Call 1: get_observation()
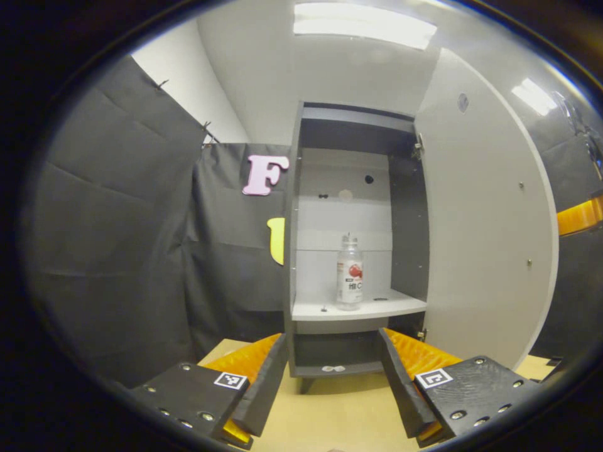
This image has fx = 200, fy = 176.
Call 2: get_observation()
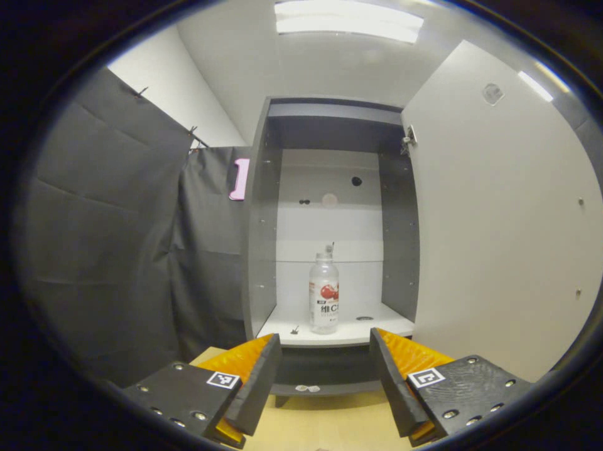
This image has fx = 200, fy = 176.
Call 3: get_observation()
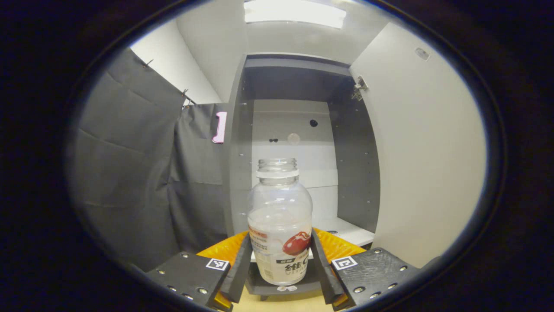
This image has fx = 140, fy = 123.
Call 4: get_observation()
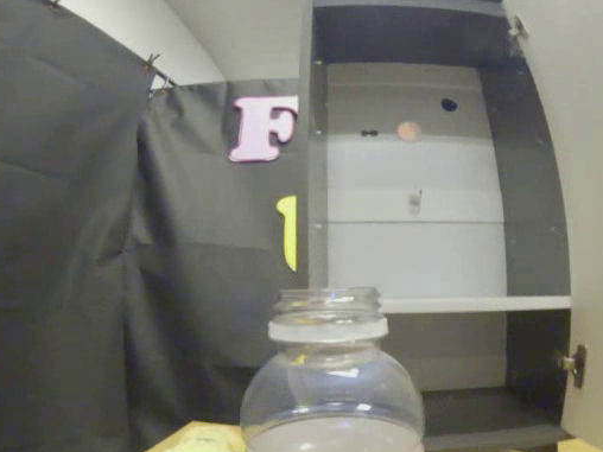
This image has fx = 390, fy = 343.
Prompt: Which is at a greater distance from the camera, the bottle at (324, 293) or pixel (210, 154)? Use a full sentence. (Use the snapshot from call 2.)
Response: Of the bottle at (324, 293) and pixel (210, 154), the one sitting further away is pixel (210, 154).

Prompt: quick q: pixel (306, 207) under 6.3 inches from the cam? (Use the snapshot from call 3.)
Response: yes

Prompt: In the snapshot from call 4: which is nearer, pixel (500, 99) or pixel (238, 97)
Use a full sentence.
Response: Weighing pixel (500, 99) against pixel (238, 97) for camera distance, the nearer is pixel (500, 99).

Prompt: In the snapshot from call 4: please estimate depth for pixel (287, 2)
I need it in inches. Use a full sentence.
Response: Looking through the camera, pixel (287, 2) is about 94.0 inches away.

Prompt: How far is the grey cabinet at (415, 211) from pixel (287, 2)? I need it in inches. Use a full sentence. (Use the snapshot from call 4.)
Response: The real-world distance between the grey cabinet at (415, 211) and pixel (287, 2) is approximately 99.7 inches.

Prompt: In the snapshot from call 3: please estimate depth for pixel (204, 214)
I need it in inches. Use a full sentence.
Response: Pixel (204, 214) appears at a camera distance of 31.9 inches.

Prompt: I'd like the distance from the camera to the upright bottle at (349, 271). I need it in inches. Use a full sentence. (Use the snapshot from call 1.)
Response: The range from the camera to the upright bottle at (349, 271) is 18.1 inches.

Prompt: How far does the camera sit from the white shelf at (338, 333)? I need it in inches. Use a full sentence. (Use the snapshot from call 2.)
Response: Along the camera's viewing axis, the white shelf at (338, 333) is 15.3 inches out.

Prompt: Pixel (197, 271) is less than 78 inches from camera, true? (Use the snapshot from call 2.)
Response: yes

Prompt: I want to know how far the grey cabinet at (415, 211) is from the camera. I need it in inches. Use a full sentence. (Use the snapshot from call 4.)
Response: From the lens, the grey cabinet at (415, 211) is about 29.4 inches away.

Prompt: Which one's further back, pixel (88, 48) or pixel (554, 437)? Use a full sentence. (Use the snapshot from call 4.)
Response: Looking at pixel (88, 48) and pixel (554, 437), the one further back is pixel (88, 48).

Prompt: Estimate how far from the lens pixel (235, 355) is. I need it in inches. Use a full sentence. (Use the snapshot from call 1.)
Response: Looking through the camera, pixel (235, 355) is about 3.8 inches away.

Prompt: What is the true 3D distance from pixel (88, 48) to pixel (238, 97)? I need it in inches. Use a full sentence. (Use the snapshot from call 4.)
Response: The distance from pixel (88, 48) to pixel (238, 97) is 26.3 inches.

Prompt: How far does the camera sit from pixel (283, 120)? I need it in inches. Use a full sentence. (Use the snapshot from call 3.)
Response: Along the camera's viewing axis, pixel (283, 120) is 23.7 inches out.

